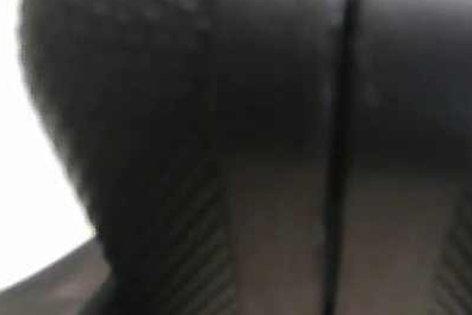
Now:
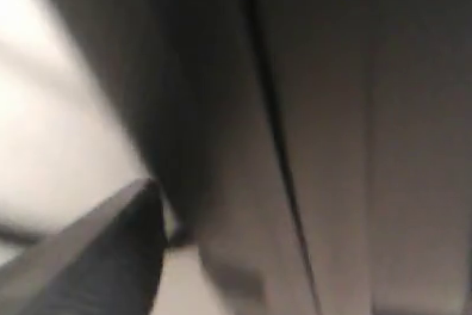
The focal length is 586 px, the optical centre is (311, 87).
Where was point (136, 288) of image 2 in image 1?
on the gripper
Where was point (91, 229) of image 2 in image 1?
on the gripper
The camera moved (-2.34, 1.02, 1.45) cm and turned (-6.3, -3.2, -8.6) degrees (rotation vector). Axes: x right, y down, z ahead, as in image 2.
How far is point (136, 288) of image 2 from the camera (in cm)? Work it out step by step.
In image 1: it moves with the camera, so can't triangulate
Depth ≈ 10.5 cm
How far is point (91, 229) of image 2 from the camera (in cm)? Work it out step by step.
In image 1: it moves with the camera, so can't triangulate
Depth ≈ 9.1 cm
